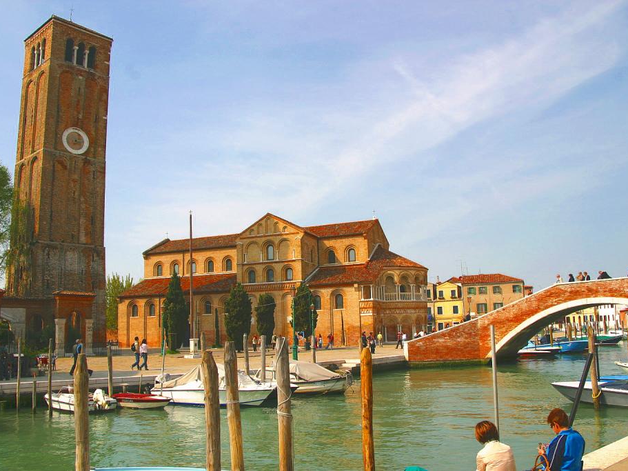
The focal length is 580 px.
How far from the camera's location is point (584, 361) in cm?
3372

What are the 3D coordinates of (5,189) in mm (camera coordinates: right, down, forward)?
(-19715, -2908, 37744)

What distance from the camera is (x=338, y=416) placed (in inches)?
638

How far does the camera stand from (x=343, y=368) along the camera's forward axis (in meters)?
25.5

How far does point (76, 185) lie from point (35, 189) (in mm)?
2490

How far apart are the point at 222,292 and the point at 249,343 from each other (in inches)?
189

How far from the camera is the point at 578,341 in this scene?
41049 millimetres

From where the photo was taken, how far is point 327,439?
13308mm

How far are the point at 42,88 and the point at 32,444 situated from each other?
31831 millimetres

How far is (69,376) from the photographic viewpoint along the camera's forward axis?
21047 millimetres

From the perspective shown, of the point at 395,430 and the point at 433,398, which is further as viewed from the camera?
the point at 433,398

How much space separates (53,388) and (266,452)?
9557 mm

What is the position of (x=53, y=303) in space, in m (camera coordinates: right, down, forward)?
(-15.72, 4.12, 35.52)

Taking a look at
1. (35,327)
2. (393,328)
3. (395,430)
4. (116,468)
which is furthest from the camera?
(393,328)

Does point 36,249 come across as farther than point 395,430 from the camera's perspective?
Yes

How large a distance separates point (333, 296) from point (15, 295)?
20.8 m

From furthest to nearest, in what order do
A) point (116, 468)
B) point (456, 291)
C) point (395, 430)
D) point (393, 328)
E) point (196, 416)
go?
point (456, 291)
point (393, 328)
point (196, 416)
point (395, 430)
point (116, 468)

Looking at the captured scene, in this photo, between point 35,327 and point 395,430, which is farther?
point 35,327

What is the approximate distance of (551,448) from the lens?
19.3 ft

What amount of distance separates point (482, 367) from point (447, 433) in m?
16.3

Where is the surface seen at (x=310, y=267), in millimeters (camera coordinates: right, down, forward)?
(-256, 2439, 44676)

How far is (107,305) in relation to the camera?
6483 centimetres

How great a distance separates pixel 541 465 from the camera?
5.91 m
